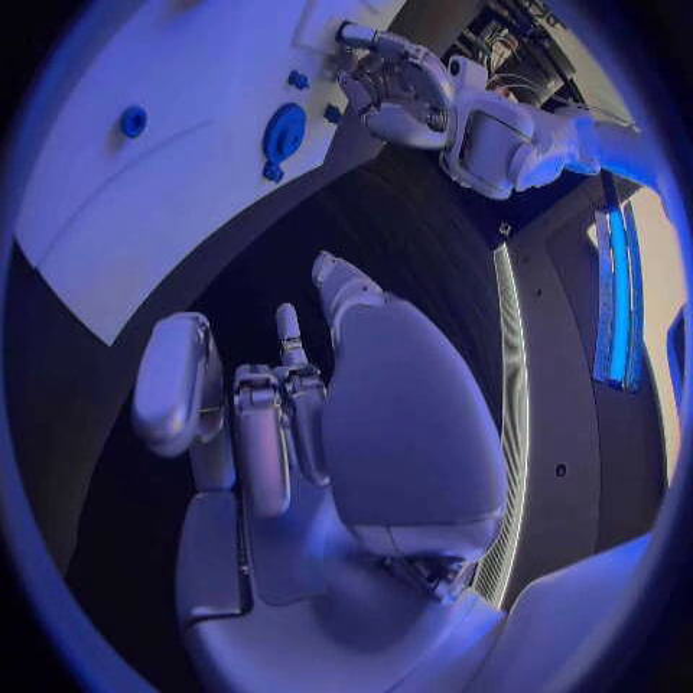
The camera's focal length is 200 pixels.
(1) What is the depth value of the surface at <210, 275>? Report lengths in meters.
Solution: About 0.237 meters.
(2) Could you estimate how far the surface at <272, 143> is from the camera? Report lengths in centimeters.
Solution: About 15.6 centimeters.
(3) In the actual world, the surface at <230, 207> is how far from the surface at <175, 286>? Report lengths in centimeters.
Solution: About 10.1 centimeters.
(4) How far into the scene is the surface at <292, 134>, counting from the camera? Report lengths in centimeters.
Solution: About 16.1 centimeters.
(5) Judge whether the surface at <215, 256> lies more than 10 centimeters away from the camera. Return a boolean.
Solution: True
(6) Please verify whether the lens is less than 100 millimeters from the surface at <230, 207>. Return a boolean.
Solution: False
